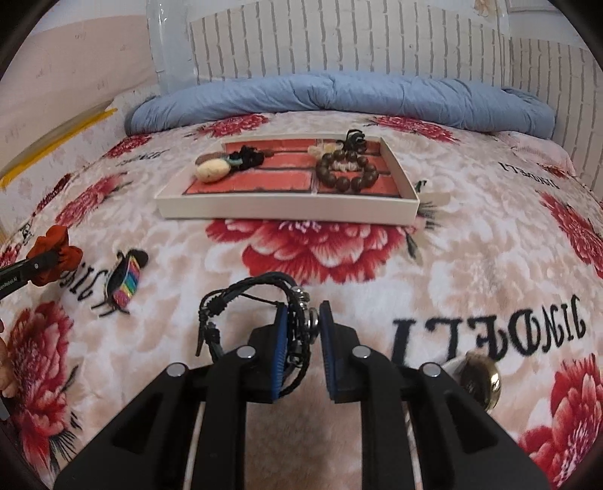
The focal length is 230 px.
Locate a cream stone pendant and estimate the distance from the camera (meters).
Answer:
(213, 171), 0.320 meters

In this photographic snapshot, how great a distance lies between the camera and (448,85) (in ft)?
2.00

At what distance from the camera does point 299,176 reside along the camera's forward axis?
0.34 meters

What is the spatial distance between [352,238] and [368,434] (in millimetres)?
214

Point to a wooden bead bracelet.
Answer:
[346,174]

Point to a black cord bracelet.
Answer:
[259,298]

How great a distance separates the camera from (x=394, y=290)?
0.19 m

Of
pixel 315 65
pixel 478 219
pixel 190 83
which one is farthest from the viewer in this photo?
pixel 190 83

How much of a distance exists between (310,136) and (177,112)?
743mm

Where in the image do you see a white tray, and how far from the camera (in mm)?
(286, 213), 260 mm

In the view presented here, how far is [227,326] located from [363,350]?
0.421ft

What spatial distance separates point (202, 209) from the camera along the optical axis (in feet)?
0.88

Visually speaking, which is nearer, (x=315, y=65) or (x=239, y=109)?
(x=239, y=109)

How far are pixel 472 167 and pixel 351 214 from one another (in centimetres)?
34.7

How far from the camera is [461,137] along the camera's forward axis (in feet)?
1.77

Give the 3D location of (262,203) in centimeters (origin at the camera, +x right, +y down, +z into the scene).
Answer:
(-4.4, -4.8, 25.4)

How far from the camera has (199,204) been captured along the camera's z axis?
0.865 ft

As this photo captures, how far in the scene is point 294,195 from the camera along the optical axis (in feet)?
0.79

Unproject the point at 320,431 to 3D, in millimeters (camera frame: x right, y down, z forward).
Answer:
(11, 111, 107)

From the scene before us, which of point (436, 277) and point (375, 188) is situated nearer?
point (436, 277)

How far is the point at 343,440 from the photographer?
3.98 inches
